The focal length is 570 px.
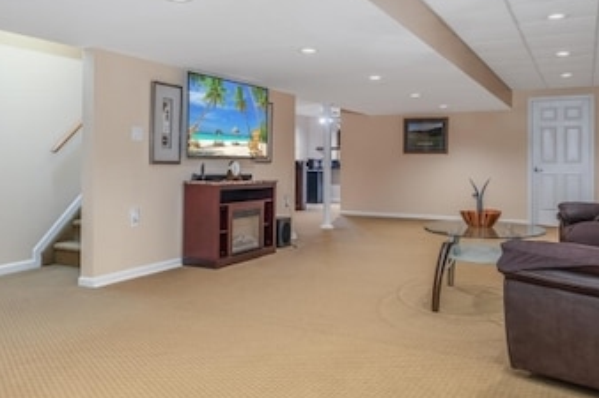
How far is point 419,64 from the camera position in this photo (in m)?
5.00

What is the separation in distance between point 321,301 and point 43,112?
309cm

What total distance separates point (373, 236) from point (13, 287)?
4.60 meters

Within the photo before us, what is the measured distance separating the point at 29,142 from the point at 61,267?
46.5 inches

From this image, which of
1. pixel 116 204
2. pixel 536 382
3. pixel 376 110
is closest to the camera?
pixel 536 382

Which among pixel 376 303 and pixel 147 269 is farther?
pixel 147 269

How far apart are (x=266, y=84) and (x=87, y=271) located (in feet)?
9.81

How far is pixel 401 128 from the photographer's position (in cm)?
997

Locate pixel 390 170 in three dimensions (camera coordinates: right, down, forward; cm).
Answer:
(159, -53, 1012)

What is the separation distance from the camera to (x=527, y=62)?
6.42 metres

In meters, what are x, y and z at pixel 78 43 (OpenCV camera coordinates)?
(-1.69, -1.20, 4.14)

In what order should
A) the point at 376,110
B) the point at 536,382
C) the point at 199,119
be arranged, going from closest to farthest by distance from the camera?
the point at 536,382, the point at 199,119, the point at 376,110

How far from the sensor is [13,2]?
303 centimetres

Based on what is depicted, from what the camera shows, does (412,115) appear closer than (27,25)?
No

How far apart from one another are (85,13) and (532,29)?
3587 mm

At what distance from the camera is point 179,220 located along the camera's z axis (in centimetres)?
543

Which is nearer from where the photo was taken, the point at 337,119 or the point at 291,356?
the point at 291,356

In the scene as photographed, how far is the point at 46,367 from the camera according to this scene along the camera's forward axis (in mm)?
2702

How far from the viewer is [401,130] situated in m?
9.97

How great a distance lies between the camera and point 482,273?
5188mm

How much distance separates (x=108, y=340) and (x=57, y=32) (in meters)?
2.15

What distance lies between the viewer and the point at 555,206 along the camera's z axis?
8935mm

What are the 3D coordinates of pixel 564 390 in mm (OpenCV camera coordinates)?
(1126, 805, 2616)
